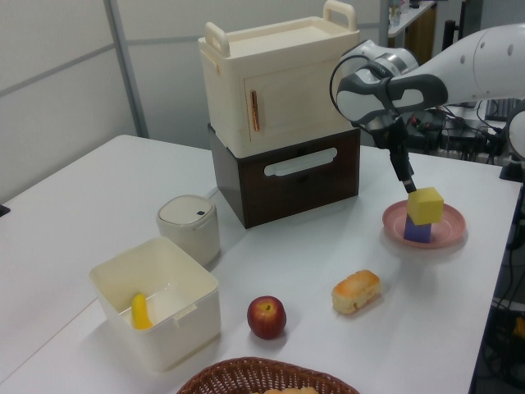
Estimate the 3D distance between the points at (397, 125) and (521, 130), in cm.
45.3
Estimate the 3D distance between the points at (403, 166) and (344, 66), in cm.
24.9
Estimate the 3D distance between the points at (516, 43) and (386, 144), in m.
0.44
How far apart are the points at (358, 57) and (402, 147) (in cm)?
24.6
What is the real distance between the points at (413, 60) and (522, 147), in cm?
37.8
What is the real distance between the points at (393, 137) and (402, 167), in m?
0.07
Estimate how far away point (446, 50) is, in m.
0.81
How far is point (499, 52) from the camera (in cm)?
71.3
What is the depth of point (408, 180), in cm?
111.8
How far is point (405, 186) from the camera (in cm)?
113.4
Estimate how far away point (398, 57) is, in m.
0.97
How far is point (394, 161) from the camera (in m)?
1.09
